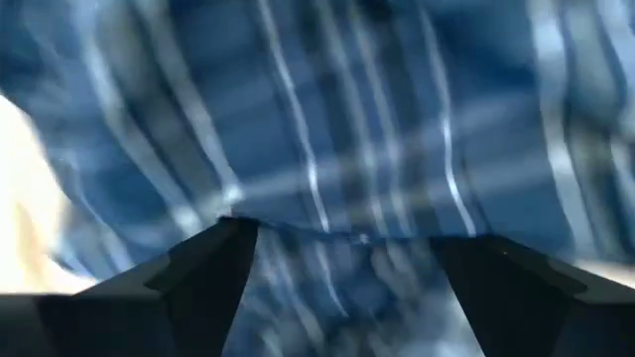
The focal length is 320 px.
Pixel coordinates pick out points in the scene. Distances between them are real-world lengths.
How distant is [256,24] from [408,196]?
6.1cm

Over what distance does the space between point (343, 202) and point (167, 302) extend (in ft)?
0.169

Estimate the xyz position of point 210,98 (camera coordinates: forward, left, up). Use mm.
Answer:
(94, 31, 24)

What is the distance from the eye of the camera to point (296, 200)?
0.094 m

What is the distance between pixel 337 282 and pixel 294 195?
3.2cm

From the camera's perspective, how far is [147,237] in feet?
0.345

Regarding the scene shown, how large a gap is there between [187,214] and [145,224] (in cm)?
1.5

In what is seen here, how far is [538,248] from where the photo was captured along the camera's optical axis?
0.085 meters

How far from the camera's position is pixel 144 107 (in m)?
0.096

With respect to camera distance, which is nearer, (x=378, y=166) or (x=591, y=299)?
(x=591, y=299)

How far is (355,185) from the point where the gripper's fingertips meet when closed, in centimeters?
2.5

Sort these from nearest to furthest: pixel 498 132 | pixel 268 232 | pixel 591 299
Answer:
pixel 591 299 → pixel 498 132 → pixel 268 232

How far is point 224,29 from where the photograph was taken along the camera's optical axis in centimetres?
8.4

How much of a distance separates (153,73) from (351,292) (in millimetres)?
88

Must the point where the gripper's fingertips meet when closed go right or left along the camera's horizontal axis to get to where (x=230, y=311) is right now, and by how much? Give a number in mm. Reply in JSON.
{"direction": "left", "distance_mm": 33}

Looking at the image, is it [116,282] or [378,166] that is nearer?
[116,282]

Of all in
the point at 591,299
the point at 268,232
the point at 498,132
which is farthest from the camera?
the point at 268,232

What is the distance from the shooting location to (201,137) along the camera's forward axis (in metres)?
0.098

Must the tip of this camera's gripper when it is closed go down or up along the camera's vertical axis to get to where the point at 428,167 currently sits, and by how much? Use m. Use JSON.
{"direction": "up", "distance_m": 0.022}

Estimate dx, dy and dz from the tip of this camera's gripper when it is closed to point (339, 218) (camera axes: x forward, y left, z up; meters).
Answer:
(-0.017, 0.004, 0.007)

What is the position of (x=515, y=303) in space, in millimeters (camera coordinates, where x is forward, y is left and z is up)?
(72, -45, -28)

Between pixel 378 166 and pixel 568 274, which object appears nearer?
pixel 568 274

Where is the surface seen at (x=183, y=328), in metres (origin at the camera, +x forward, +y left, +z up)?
(0.062, 0.026, -0.029)

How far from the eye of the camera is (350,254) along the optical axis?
10.1 cm

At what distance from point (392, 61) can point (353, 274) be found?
0.063 metres

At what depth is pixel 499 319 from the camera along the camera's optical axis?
3.05 inches

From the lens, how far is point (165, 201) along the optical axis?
0.341 feet
